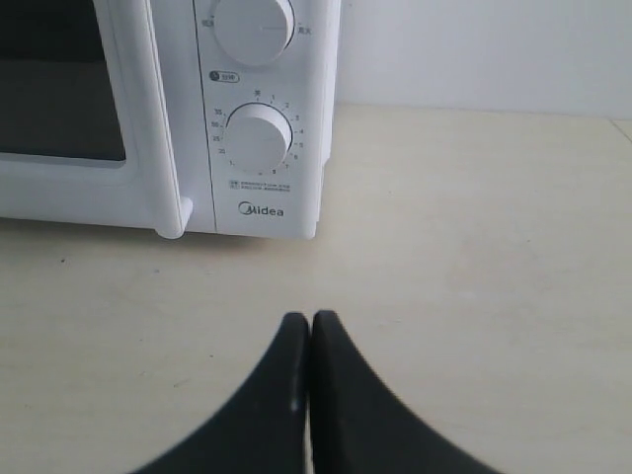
Operator: Give me the range from the camera to the surface at (256, 432). Answer in a sentence.
Robot: That's 3 inches.
Operator: Give me the range from the camera to the surface at (137, 228). Answer in a sentence.
Robot: That's 17 inches.
Operator: Give me the range from the camera to the surface at (600, 56). Answer in a sentence.
Robot: That's 24 inches.
Operator: Give me the range from the camera to the surface at (484, 424). Answer in a sentence.
Robot: That's 11 inches.
